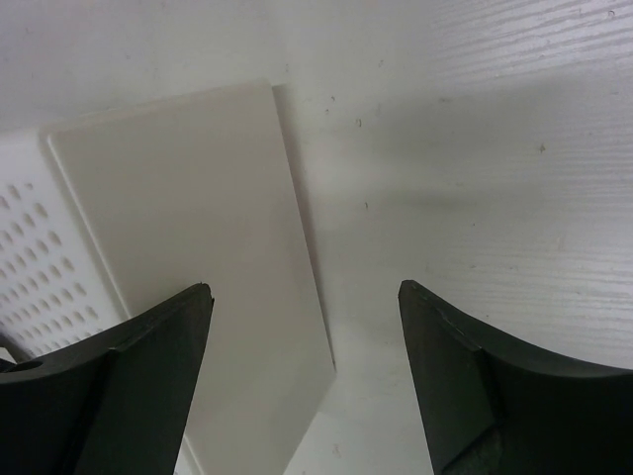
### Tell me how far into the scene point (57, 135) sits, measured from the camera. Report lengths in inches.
4.2 inches

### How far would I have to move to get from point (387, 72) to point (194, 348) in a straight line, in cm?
14.9 centimetres

